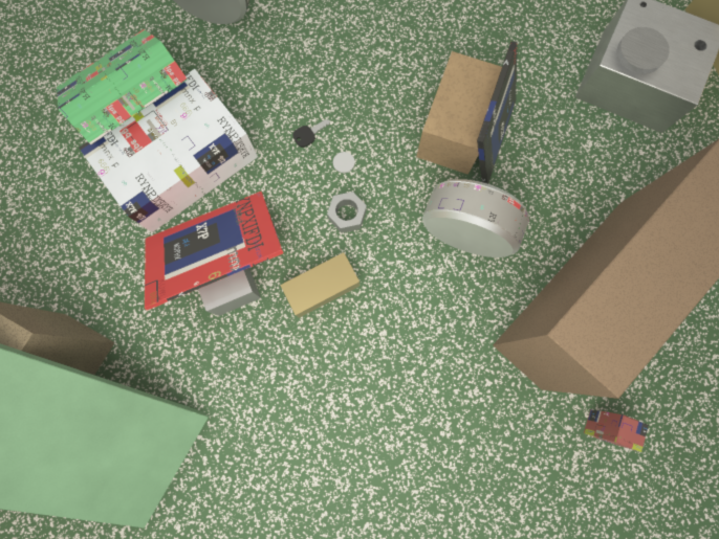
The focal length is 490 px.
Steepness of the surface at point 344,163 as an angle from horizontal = 0°
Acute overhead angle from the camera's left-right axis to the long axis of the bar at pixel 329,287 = 28°
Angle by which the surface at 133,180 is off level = 0°
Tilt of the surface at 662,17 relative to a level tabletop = 0°
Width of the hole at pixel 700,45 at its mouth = 0.01 meters
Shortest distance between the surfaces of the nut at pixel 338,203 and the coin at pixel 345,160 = 0.03 meters
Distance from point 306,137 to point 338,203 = 0.08 meters
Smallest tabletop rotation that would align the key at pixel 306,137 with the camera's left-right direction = 33°
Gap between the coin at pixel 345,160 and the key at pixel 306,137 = 0.03 meters
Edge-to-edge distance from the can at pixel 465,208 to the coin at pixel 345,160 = 0.09 meters
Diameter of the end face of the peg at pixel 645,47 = 0.04 meters
